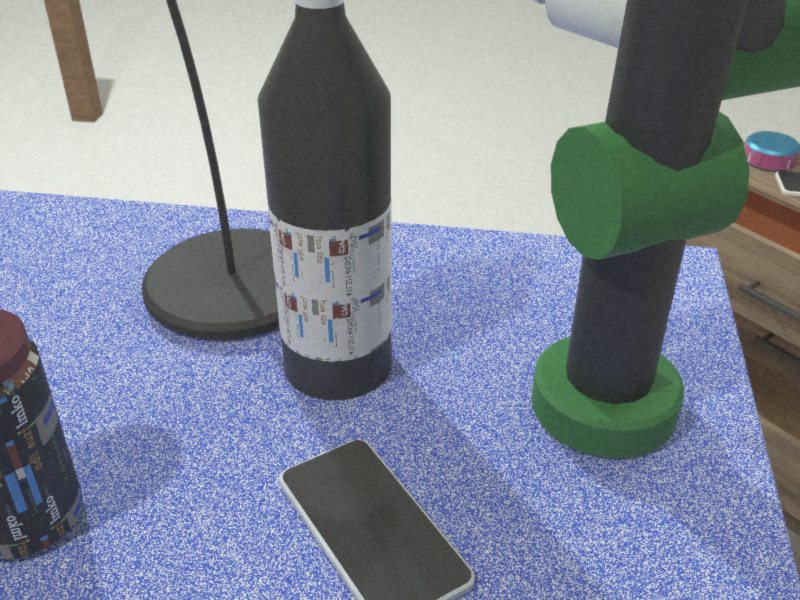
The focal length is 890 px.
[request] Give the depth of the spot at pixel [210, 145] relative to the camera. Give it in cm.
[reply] Approximately 72.4 cm
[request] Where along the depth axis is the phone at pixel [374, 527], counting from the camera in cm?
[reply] Approximately 57.9 cm
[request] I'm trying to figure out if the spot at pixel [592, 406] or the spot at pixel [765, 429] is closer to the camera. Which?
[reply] The spot at pixel [592, 406]
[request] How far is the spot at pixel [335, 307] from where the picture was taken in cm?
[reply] Approximately 63.6 cm
